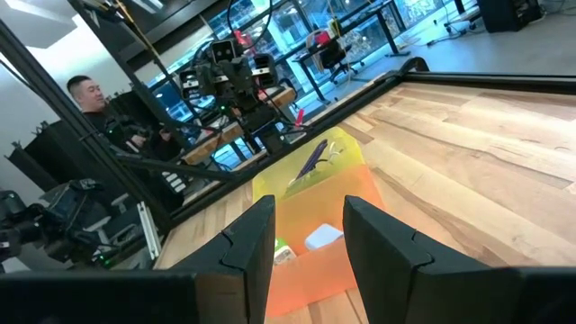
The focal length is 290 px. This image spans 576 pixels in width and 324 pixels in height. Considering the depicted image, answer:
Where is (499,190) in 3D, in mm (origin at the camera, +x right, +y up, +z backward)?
(217, -29, -297)

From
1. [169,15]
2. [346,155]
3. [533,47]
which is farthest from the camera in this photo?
[169,15]

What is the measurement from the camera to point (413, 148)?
455 mm

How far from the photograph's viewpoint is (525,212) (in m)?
0.261

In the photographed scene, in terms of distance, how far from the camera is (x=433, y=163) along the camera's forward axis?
0.397m

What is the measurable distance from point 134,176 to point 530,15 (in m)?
3.586

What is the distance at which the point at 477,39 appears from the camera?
3175 mm

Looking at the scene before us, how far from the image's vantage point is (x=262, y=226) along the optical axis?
7.9 centimetres

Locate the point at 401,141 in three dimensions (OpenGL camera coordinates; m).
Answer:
(0.194, 0.034, -0.495)

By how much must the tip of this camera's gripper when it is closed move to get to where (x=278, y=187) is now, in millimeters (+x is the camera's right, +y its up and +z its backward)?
(-26, -28, -426)

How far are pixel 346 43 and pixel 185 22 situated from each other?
225.2cm

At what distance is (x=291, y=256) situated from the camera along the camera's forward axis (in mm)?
378

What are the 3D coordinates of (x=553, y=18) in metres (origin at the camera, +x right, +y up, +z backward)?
(2.342, 1.264, -2.565)

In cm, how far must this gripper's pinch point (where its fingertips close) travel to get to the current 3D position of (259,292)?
4.2

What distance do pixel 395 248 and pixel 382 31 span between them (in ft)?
15.004

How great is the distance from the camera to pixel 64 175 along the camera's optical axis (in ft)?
9.995

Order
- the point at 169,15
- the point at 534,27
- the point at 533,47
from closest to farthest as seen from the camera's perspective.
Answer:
the point at 533,47 < the point at 534,27 < the point at 169,15

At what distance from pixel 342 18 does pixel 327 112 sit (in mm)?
3607

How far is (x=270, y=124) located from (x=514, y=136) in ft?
1.697

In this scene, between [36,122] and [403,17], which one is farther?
[403,17]

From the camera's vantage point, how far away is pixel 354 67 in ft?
13.461

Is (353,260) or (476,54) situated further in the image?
(476,54)

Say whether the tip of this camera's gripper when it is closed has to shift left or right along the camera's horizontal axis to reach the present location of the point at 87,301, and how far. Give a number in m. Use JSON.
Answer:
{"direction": "left", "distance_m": 0.035}

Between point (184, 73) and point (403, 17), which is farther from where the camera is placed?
point (403, 17)

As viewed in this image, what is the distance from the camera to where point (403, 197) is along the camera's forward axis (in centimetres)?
37.3

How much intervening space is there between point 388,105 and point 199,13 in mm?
4226

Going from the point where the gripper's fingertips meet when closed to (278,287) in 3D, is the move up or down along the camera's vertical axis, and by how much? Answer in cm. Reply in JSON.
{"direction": "down", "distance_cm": 11.2}
